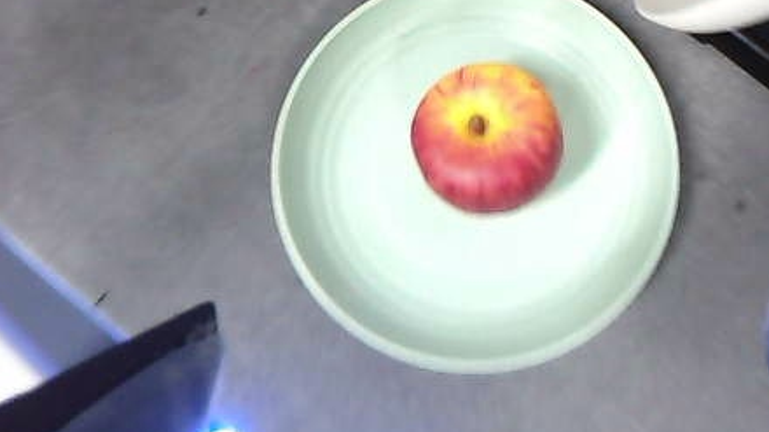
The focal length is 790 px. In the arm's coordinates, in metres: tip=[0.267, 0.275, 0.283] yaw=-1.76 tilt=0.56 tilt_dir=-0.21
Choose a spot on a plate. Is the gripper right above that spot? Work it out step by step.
Plate: pixel (448, 289)
Where the gripper would land: (491, 323)
Offset right in the image: about -0.023 m
Offset up in the image: about 0.017 m
Image right, in the arm's axes = (cos(yaw), sin(yaw)) = (cos(-1.76), sin(-1.76)) = (-0.188, -0.982)
Image up, in the arm's axes = (-sin(yaw), cos(yaw)) = (0.982, -0.188)
Move = offset right * image right + offset up * image up = -0.023 * (-0.188, -0.982) + 0.017 * (0.982, -0.188) = (0.021, 0.019) m
Goal = tip + move = (0.267, 0.275) + (0.021, 0.019) = (0.288, 0.294) m
Distance to move = sqrt(0.021^2 + 0.019^2) = 0.028 m
Lined up (within 0.02 m)? 0.028 >= 0.02, so no
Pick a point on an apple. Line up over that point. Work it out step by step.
Apple: pixel (486, 133)
Where the gripper would land: (491, 323)
Offset right in the image: about -0.004 m
Offset up in the image: about 0.081 m
Image right, in the arm's axes = (cos(yaw), sin(yaw)) = (cos(-1.76), sin(-1.76)) = (-0.188, -0.982)
Image up, in the arm's axes = (-sin(yaw), cos(yaw)) = (0.982, -0.188)
Move = offset right * image right + offset up * image up = -0.004 * (-0.188, -0.982) + 0.081 * (0.982, -0.188) = (0.080, -0.011) m
Goal = tip + move = (0.267, 0.275) + (0.080, -0.011) = (0.347, 0.264) m
Distance to move = sqrt(0.080^2 + (-0.011)^2) = 0.081 m
Lined up to begin with (within 0.02 m)? 0.081 >= 0.02, so no
